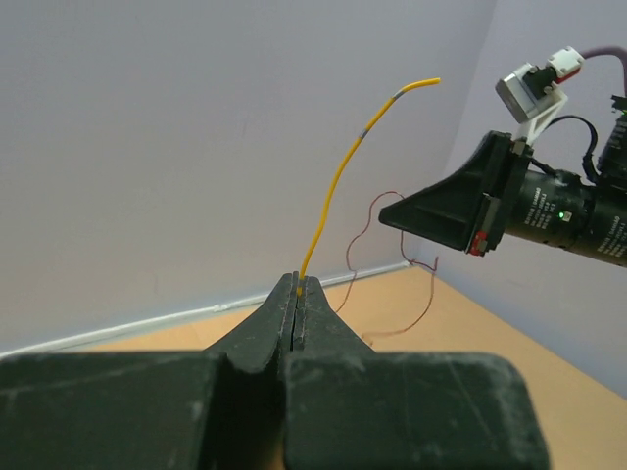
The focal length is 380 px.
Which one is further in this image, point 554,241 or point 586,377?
point 586,377

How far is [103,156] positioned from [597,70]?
796mm

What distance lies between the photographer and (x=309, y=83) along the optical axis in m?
0.61

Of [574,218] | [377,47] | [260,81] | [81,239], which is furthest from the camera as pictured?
[377,47]

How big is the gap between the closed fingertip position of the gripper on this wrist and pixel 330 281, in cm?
71.2

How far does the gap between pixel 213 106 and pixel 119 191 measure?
17.8cm

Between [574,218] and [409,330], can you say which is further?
[409,330]

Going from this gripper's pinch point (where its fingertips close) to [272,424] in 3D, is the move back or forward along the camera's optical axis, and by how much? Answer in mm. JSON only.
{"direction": "back", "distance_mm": 90}

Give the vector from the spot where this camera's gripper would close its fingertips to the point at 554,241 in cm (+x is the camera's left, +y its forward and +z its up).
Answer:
(-19.8, 15.8, 1.6)

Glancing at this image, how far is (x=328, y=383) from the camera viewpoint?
0.03m

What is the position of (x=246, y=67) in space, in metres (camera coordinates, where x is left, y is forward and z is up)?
(0.100, 0.547, 0.249)

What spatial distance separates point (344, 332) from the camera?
0.293ft

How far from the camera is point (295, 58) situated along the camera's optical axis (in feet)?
1.91

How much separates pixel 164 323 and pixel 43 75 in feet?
1.30

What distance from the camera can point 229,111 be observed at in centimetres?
56.4

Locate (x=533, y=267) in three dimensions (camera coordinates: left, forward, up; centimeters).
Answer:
(-45.0, 78.8, -5.6)

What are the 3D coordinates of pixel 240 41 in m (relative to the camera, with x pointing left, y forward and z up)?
(0.105, 0.526, 0.275)

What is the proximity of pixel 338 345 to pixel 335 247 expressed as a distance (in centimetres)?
75.3

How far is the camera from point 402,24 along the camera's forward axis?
26.04 inches

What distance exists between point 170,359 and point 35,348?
0.67m

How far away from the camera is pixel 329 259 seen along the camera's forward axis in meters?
0.84

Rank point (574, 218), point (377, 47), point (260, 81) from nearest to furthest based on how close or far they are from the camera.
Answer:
point (574, 218) < point (260, 81) < point (377, 47)

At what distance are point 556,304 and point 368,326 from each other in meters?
0.38

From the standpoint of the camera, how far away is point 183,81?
1.670 ft

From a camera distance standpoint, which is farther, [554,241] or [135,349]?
[135,349]

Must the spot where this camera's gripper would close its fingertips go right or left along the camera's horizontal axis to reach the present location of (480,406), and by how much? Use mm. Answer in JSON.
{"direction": "right", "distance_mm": 20}

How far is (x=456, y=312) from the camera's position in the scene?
82.6cm
